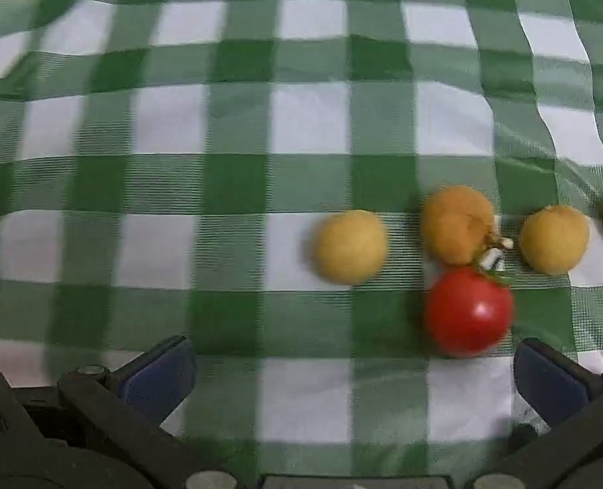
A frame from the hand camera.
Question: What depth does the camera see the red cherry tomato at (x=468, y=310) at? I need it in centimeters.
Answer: about 15.4 cm

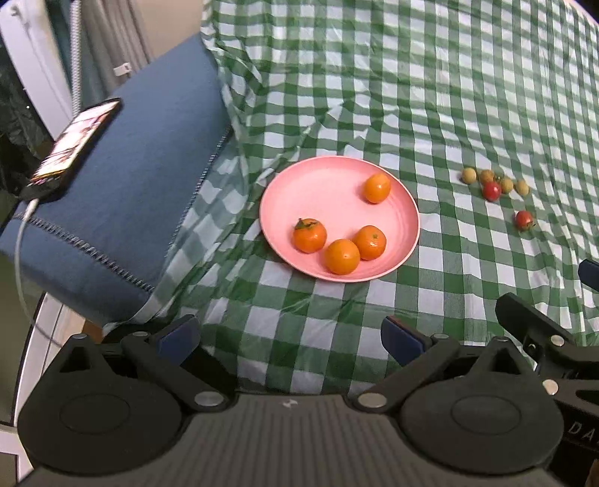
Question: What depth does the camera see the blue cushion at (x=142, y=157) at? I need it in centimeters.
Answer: about 25.1 cm

